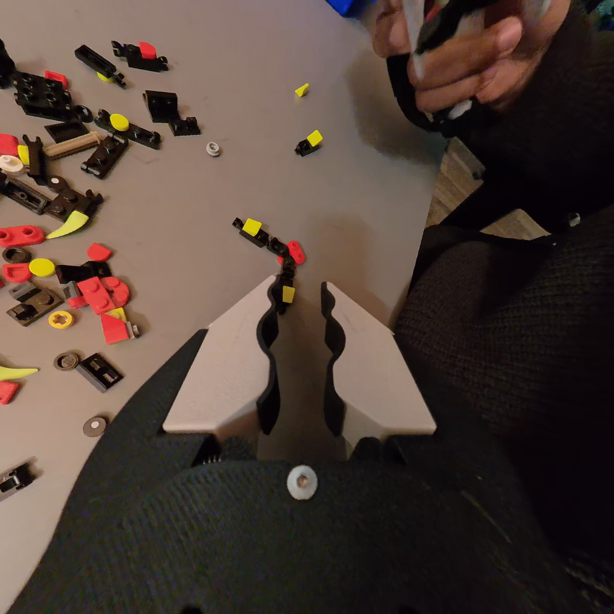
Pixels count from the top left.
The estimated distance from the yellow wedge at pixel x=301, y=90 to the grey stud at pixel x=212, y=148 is 10.1 centimetres.
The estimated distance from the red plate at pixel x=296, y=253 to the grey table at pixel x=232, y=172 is 6.6 centimetres.
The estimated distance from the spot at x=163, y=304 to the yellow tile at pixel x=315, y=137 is 16.3 centimetres.
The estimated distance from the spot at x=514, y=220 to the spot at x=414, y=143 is 221.8 centimetres.
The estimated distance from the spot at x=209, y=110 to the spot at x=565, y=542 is 29.0 centimetres.
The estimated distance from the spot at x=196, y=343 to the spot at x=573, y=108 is 33.4 centimetres.
